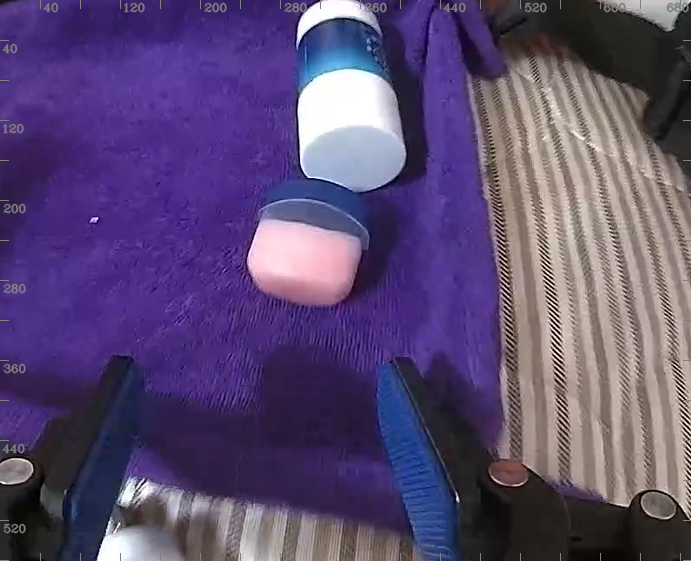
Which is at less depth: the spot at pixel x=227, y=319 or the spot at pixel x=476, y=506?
the spot at pixel x=476, y=506
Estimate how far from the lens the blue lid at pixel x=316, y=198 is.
~6.5 inches
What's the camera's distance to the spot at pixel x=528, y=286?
~6.9 inches
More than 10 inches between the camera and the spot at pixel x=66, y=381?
no
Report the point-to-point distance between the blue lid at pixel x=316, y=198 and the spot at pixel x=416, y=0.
~4.1 inches
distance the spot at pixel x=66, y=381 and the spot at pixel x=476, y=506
~5.4 inches
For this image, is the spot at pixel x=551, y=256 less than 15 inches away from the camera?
yes
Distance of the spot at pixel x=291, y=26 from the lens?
~8.6 inches
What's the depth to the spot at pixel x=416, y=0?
~7.8 inches
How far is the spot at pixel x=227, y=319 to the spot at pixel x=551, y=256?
~4.5 inches
